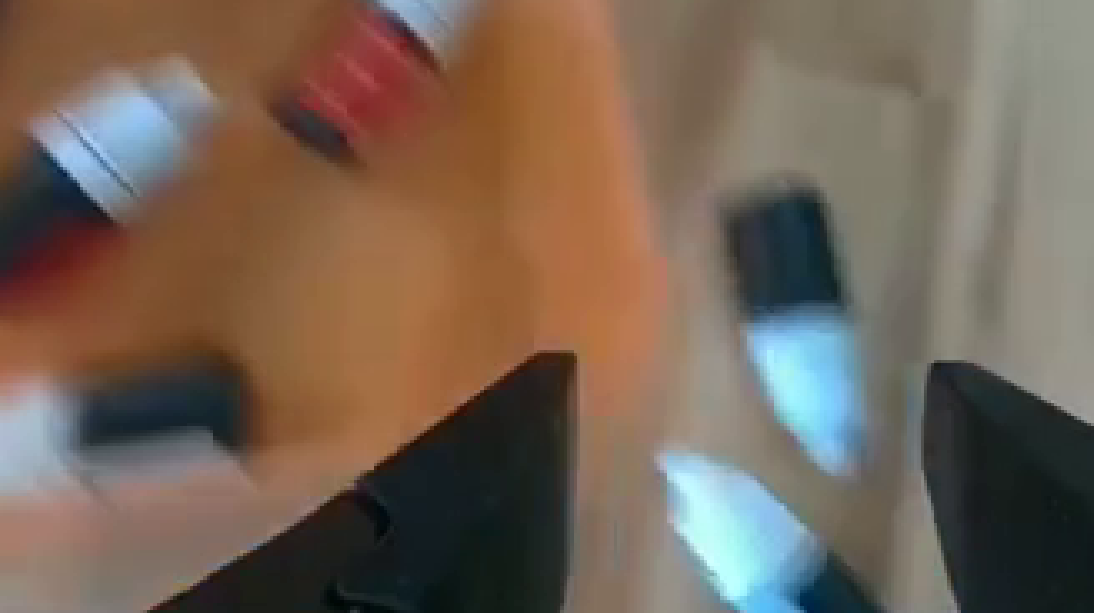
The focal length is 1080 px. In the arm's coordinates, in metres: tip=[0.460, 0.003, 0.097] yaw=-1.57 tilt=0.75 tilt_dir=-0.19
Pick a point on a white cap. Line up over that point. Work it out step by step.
White cap: pixel (745, 534)
Going straight down, the gripper lands at: (657, 516)
Gap right in the image ≈ 0.012 m
Gap up in the image ≈ -0.003 m
Image right, in the arm's axes = (cos(yaw), sin(yaw)) = (cos(-1.57), sin(-1.57)) = (0.001, -1.000)
Image up, in the arm's axes = (-sin(yaw), cos(yaw)) = (1.000, 0.001)
Move = gap right * image right + gap up * image up = 0.012 * (0.001, -1.000) + (-0.003) * (1.000, 0.001) = (-0.003, -0.012) m
Goal = tip + move = (0.460, 0.003) + (-0.003, -0.012) = (0.457, -0.009) m
Length of the move = sqrt((-0.003)^2 + (-0.012)^2) = 0.012 m
Lined up before moving (within 0.02 m)? 0.012 < 0.02, so yes
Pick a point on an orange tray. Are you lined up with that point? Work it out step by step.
Orange tray: pixel (381, 278)
Going straight down, the gripper lands at: (657, 516)
Gap right in the image ≈ -0.049 m
Gap up in the image ≈ 0.040 m
Image right, in the arm's axes = (cos(yaw), sin(yaw)) = (cos(-1.57), sin(-1.57)) = (0.001, -1.000)
Image up, in the arm's axes = (-sin(yaw), cos(yaw)) = (1.000, 0.001)
Move = gap right * image right + gap up * image up = -0.049 * (0.001, -1.000) + 0.040 * (1.000, 0.001) = (0.040, 0.049) m
Goal = tip + move = (0.460, 0.003) + (0.040, 0.049) = (0.500, 0.052) m
Length of the move = sqrt(0.040^2 + 0.049^2) = 0.063 m
Lined up (within 0.02 m)? 0.063 >= 0.02, so no
